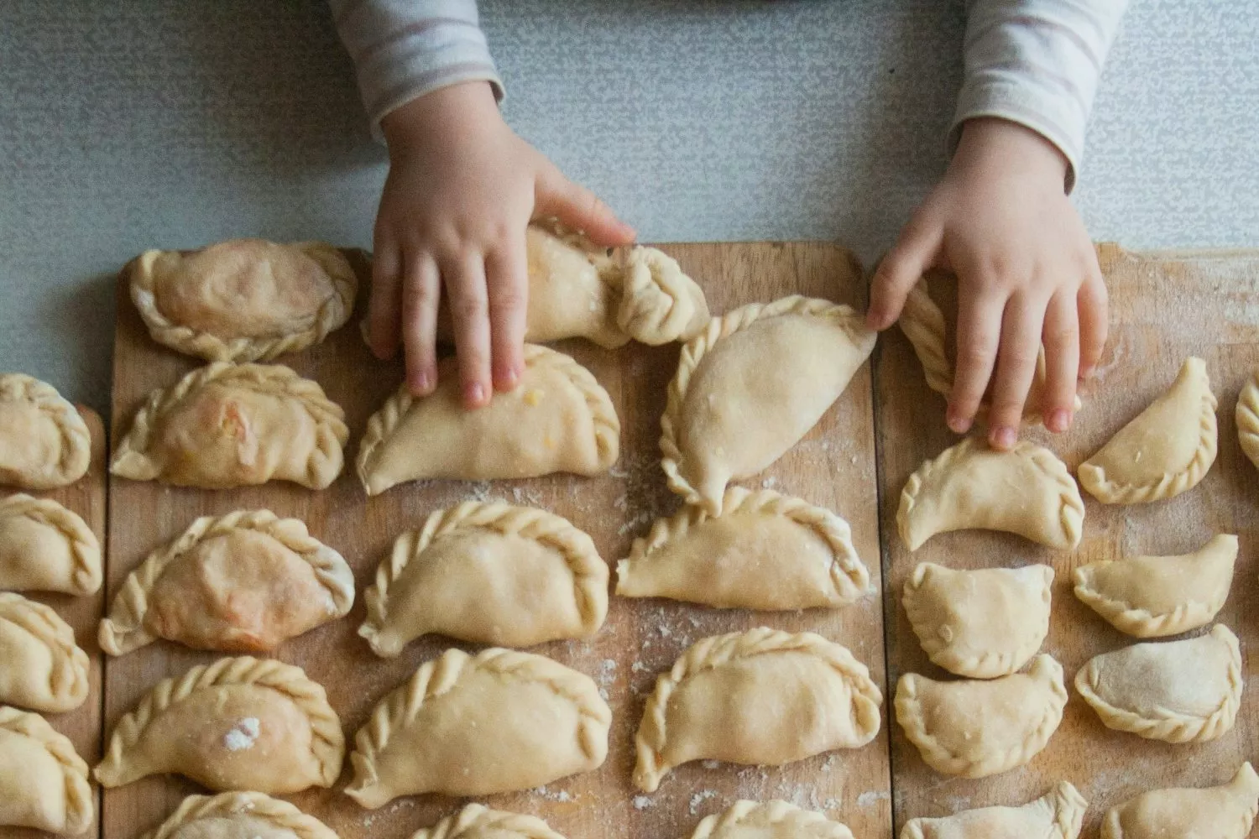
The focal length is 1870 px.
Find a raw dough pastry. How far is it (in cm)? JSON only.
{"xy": [481, 727], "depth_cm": 68.9}
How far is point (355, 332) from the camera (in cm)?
73.1
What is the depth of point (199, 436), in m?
0.70
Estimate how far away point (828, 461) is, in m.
0.73
